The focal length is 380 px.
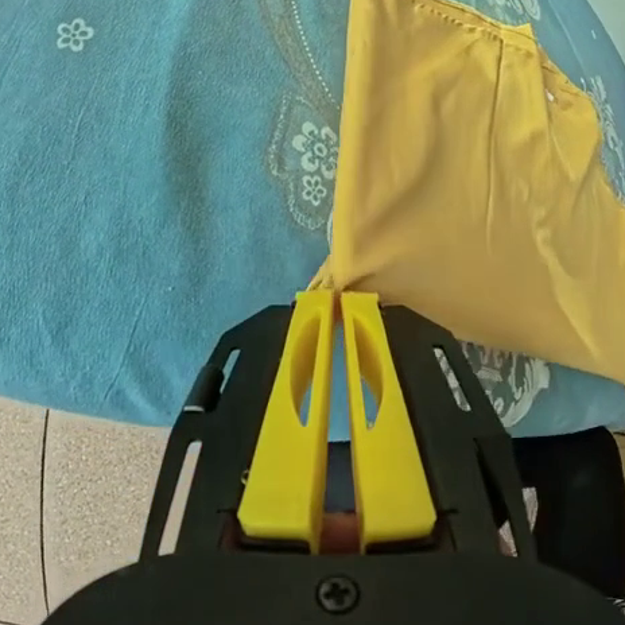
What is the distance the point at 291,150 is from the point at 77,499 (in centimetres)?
82.4

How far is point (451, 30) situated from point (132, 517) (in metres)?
1.025

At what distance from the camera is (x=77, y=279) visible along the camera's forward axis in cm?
17.8

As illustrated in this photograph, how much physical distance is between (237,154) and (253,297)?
0.296 feet

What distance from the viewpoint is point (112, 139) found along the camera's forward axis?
18.2cm

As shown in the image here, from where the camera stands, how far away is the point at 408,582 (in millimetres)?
47

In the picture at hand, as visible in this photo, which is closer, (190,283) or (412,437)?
(412,437)

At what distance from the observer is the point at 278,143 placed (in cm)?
23.6

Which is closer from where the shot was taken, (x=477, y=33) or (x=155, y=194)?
(x=155, y=194)

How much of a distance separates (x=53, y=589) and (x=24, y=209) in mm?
936

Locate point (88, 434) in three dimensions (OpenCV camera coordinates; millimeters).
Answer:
(-468, 251, 685)

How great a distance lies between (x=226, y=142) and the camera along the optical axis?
8.60 inches

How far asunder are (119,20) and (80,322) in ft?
0.607

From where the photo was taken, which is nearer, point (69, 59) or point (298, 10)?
point (69, 59)

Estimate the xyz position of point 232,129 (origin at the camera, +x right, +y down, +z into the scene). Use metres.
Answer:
(-0.052, -0.114, 0.219)

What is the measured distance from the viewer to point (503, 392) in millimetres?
352

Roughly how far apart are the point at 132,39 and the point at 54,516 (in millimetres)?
872

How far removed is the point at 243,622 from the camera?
4.4 cm

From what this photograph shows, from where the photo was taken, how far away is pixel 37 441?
0.627 m

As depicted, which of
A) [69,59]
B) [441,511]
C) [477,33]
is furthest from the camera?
[477,33]

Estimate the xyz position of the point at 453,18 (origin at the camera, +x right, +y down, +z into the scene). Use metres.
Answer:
(0.147, -0.319, 0.314)

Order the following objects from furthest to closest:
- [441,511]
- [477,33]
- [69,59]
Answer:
[477,33]
[69,59]
[441,511]

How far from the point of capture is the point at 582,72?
1.708ft
